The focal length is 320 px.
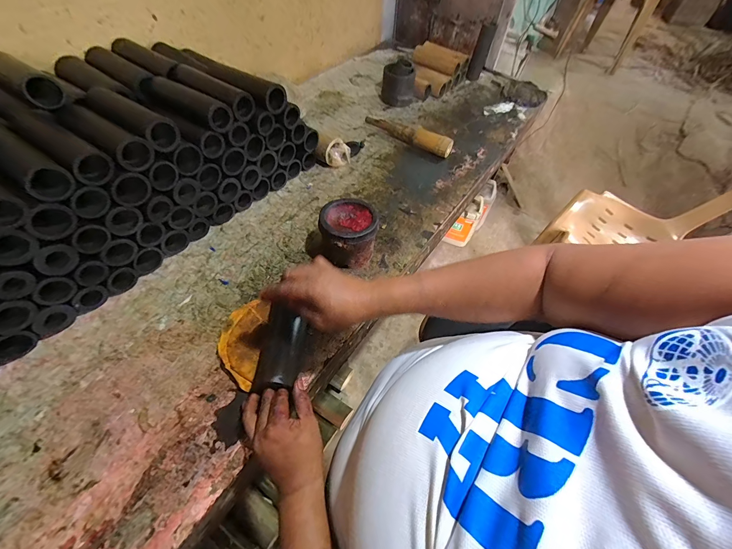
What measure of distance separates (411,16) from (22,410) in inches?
66.73

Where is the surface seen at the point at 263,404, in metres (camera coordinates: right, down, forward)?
(-0.138, 0.175, 0.429)

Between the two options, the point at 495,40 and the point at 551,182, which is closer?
the point at 495,40

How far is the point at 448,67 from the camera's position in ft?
3.682

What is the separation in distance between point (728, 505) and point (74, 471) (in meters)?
0.620

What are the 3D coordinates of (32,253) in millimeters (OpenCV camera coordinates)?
(-470, -29, 449)

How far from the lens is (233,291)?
0.596m

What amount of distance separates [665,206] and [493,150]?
45.59 inches

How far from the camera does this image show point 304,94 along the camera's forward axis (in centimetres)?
107.6

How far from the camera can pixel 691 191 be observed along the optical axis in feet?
4.833

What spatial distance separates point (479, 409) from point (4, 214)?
0.613 metres

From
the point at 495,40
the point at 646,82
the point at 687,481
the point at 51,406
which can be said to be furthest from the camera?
the point at 646,82

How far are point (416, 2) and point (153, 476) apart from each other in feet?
5.521

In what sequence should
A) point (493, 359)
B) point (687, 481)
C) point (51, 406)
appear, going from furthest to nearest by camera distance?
1. point (51, 406)
2. point (493, 359)
3. point (687, 481)

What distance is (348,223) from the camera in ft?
1.994

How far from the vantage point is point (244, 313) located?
55.2 cm

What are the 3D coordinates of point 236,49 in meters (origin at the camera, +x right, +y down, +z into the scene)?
(-0.366, -0.633, 0.896)

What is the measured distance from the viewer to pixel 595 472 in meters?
0.202

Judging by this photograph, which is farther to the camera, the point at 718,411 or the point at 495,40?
the point at 495,40

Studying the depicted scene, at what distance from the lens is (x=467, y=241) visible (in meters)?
1.435

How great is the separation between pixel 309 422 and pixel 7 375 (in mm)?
480

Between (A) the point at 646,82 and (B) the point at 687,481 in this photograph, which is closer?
(B) the point at 687,481

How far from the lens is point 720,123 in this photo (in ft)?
5.438
